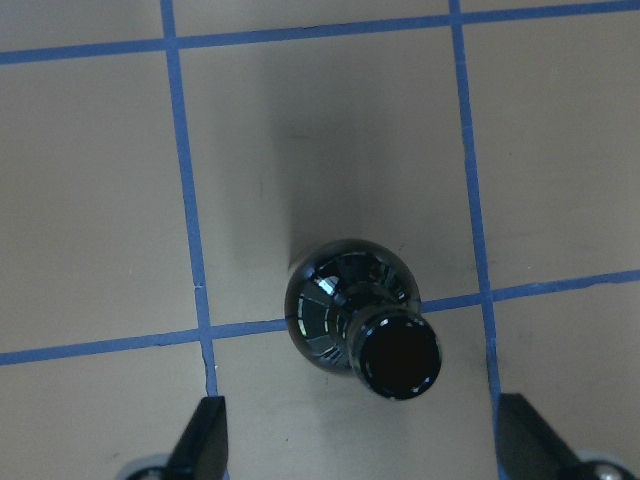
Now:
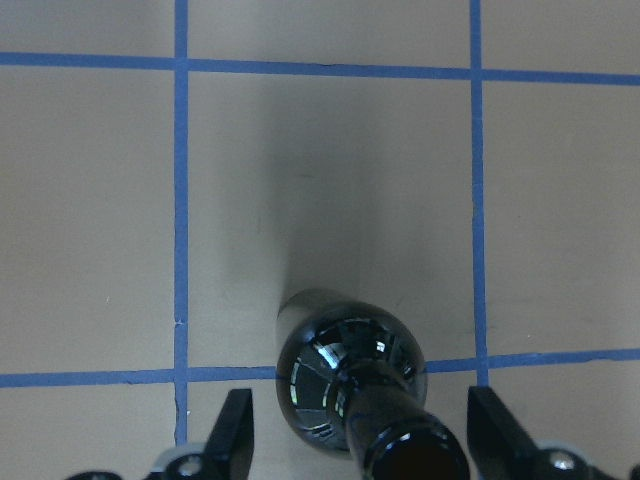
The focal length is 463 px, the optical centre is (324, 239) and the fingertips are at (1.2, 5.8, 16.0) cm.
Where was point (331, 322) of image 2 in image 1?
[329, 258]
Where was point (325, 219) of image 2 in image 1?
[323, 176]
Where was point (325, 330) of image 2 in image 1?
[324, 265]
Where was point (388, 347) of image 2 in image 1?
[383, 276]
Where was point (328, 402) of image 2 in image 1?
[330, 326]
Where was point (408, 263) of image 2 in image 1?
[406, 210]
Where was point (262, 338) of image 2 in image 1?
[276, 293]
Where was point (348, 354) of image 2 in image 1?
[342, 278]
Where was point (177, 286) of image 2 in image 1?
[192, 253]
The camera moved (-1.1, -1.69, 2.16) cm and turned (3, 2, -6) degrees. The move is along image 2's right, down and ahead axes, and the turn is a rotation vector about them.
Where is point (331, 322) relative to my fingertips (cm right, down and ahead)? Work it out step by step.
Match in image 1: (329, 258)
Lens distortion: small
Without the rotation = (329, 258) rotated by (-3, -2, 6) degrees = (310, 282)
Shift in y = 282 − 322 = -40 px
Pixels from centre = 282 − 239 = 43 px
Depth = (focal length × move down − pixels from centre × move ahead) / shift = (463 × (-1.69) − 43 × 2.16) / (-40) = (-782.47 − 92.88) / (-40) = -875.35 / (-40) = 21.9 cm
Right of the camera = (x − centre x) × depth / focal length = (331 − 324) × 21.9 / 463 = 0.3 cm
Down from the camera = (y − centre y) × depth / focal length = (322 − 239) × 21.9 / 463 = 3.9 cm
From the fingertips = (right, down, depth) − fingertips = (0.3, 3.9, 21.9) − (1.2, 5.8, 16.0) = (-0.9, -1.9, 5.9) cm
Is that point where the fingertips would close? no
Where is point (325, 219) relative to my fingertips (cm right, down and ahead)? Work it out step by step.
Match in image 1: (323, 176)
Lens distortion: small
Without the rotation = (323, 176) rotated by (-3, -2, 6) degrees = (312, 200)
Shift in y = 200 − 219 = -19 px
Pixels from centre = 200 − 239 = -39 px
Depth = (focal length × move down − pixels from centre × move ahead) / shift = (463 × (-1.69) − (-39) × 2.16) / (-19) = (-782.47 − (-84.24)) / (-19) = -698.23 / (-19) = 36.7 cm
Right of the camera = (x − centre x) × depth / focal length = (325 − 324) × 36.7 / 463 = 0.1 cm
Down from the camera = (y − centre y) × depth / focal length = (219 − 239) × 36.7 / 463 = -1.6 cm
From the fingertips = (right, down, depth) − fingertips = (0.1, -1.6, 36.7) − (1.2, 5.8, 16.0) = (-1.1, -7.4, 20.7) cm
Is that point where the fingertips would close? no
